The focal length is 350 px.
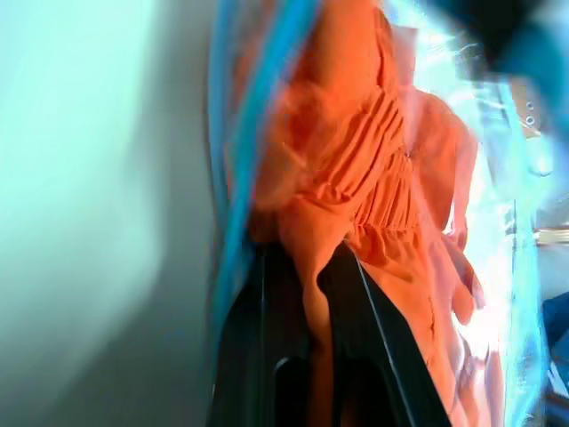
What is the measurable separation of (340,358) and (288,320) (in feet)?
0.036

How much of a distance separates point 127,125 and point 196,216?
0.026 metres

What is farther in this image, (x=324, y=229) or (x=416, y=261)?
(x=416, y=261)

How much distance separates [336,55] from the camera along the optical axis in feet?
0.269

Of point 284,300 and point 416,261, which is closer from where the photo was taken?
point 284,300

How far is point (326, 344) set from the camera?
0.063 m

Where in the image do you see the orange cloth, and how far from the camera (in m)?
[356,170], 0.092 m

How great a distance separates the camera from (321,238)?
7.3 centimetres

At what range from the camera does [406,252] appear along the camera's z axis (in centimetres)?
11.3

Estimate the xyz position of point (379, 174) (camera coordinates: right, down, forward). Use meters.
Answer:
(0.030, -0.011, 0.105)

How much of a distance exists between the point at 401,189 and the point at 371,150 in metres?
0.026

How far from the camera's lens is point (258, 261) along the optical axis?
0.232ft

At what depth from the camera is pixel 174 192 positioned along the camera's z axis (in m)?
0.083

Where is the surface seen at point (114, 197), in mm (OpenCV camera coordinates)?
(-35, -3, 76)

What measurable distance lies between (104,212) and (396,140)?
0.290 feet

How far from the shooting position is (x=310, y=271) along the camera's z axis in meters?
0.069

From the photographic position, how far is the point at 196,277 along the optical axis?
0.084m
